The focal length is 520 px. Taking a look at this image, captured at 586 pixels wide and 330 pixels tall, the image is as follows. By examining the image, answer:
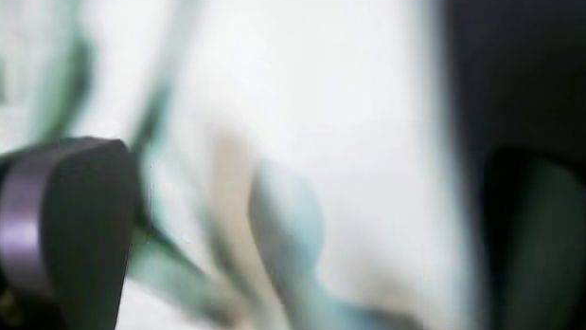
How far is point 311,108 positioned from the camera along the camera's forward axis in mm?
118

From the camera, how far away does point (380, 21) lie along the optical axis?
109mm

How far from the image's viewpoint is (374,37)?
11.0 cm

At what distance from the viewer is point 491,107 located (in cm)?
9.4

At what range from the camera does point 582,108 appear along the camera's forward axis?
3.35 inches

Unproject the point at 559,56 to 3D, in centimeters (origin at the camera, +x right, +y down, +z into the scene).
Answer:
(4.5, -1.8, 8.9)

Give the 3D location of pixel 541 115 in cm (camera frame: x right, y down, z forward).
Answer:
(4.2, -0.8, 8.8)

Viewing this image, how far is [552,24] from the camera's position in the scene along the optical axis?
8.9cm

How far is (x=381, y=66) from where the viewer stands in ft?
0.36

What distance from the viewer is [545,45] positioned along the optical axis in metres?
0.09

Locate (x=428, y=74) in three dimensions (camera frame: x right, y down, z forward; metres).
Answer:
(0.027, -0.018, 0.105)

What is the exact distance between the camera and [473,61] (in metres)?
0.10
